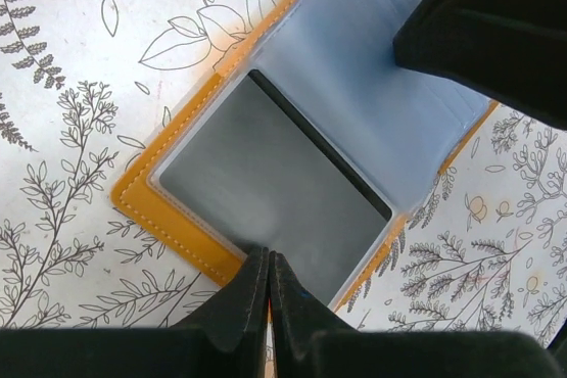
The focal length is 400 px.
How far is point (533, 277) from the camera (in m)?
0.230
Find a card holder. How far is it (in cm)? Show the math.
Location: (309, 146)
Opposite edges: (232, 51), (414, 209)
Span in pixels = sqrt((414 - 232)^2 + (209 - 51)^2) = 241 px
Physical span ≈ 9.7 cm
Distance from the camera = focal length * physical span / span in pixels = 400 * 9.7 / 241 = 16.1 cm
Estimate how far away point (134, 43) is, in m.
0.134
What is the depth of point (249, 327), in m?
0.078
